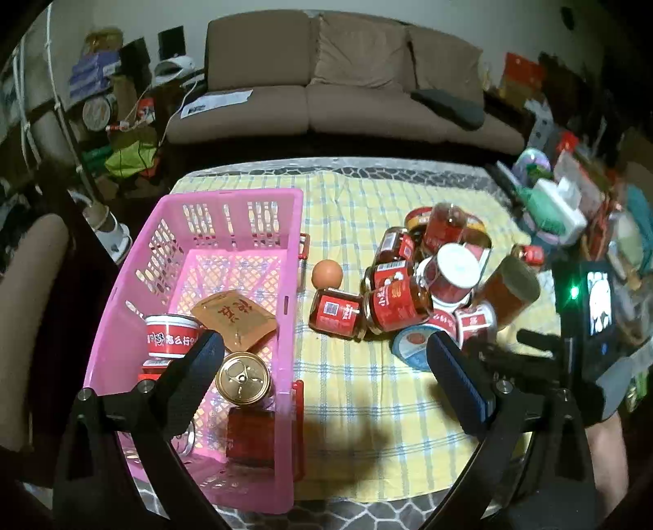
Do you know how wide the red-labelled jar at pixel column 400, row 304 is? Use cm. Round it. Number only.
4
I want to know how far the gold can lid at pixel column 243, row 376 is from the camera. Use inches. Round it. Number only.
8
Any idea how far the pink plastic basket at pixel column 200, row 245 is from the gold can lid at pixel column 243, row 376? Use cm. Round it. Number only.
23
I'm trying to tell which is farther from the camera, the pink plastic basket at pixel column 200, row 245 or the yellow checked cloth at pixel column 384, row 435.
pink plastic basket
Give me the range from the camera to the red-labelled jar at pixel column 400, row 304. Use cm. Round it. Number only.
23
